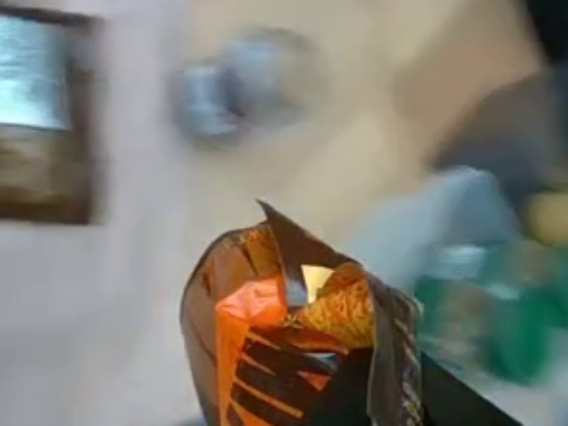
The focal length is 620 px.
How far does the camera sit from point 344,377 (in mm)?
89

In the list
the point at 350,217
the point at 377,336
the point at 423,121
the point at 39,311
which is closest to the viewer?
the point at 377,336

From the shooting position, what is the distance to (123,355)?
0.801 ft

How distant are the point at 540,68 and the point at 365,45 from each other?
9.30 inches

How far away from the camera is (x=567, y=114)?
44.3 cm

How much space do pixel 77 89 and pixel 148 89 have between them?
0.111 ft

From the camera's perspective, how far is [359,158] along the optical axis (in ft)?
1.182

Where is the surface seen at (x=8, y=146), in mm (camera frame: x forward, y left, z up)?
(220, 94, 22)

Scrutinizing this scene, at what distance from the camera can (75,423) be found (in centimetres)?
22.8

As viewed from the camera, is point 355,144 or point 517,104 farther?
point 517,104

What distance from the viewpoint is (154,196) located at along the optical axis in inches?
10.38

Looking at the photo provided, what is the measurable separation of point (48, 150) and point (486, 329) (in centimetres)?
18.4

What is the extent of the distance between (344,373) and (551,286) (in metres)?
0.228

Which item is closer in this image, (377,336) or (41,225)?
(377,336)

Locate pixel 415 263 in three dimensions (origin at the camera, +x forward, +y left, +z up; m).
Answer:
(0.284, -0.061, -0.024)

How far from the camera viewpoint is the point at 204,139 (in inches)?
11.29

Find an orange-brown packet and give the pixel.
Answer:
(298, 352)

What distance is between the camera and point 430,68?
421 mm
